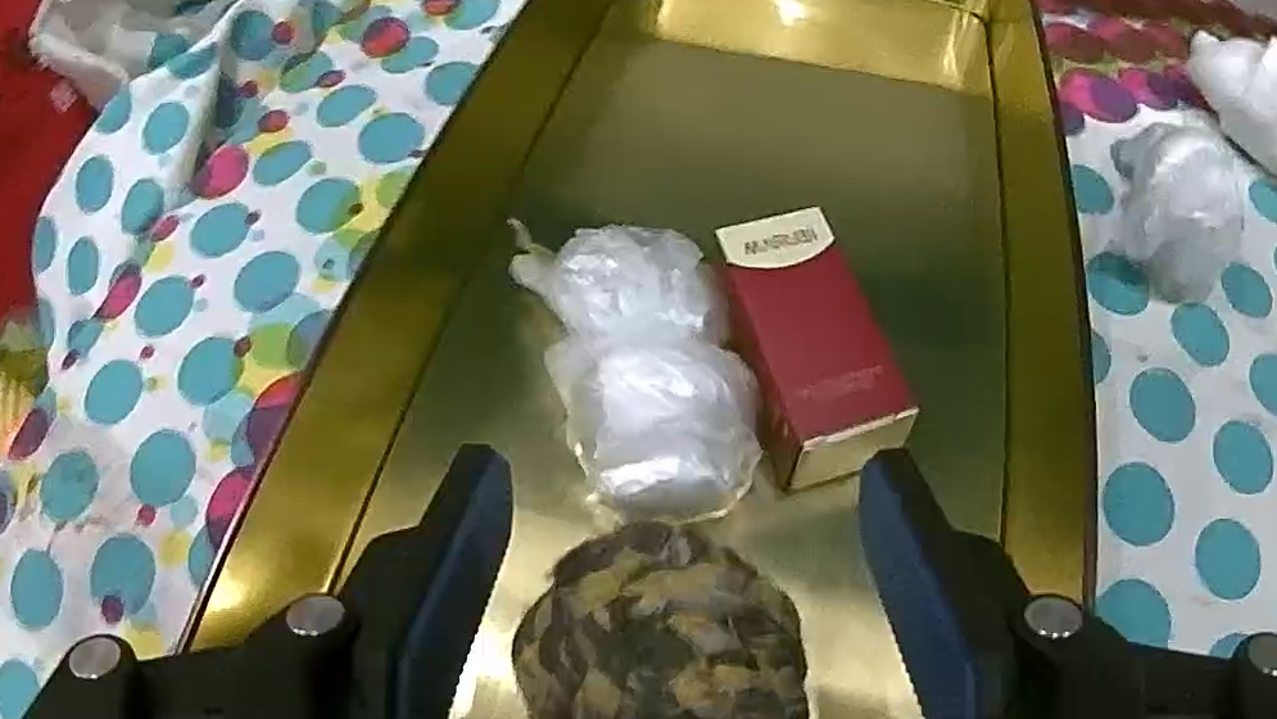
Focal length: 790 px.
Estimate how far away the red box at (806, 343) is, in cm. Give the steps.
Actual size ≈ 3.1 cm
Edges: (749, 362), (877, 321)
Apparent size = √((877 − 749)² + (362 − 321)²) = 134 px
Depth = focal length × actual size / apparent size = 790 × 3.1 / 134 = 18.3 cm
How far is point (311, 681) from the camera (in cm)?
6.3
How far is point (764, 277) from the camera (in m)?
0.183
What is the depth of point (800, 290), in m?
0.181
